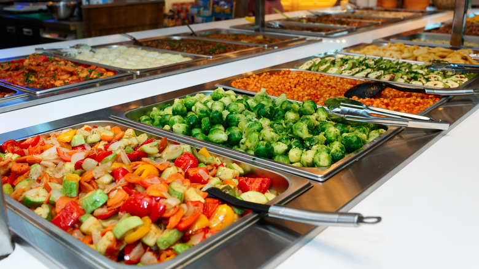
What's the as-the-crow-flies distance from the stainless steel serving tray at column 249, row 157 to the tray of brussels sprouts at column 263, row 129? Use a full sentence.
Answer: The stainless steel serving tray at column 249, row 157 and the tray of brussels sprouts at column 263, row 129 sit about 9.3 centimeters from each other.
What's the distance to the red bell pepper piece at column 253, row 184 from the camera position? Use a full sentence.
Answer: The photo places the red bell pepper piece at column 253, row 184 at a depth of 104.5 centimeters.
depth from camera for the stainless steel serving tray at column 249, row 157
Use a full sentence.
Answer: From the look of it, the stainless steel serving tray at column 249, row 157 is 111.2 centimeters from the camera.
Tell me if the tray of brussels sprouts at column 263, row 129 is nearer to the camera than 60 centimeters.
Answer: Nope.
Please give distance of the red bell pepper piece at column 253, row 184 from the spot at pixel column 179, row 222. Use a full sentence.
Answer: The estimated distance from the spot at pixel column 179, row 222 to the red bell pepper piece at column 253, row 184 is 18.5 centimeters.
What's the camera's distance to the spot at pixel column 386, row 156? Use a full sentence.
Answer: The distance between the lens and the spot at pixel column 386, row 156 is 113.0 centimeters.
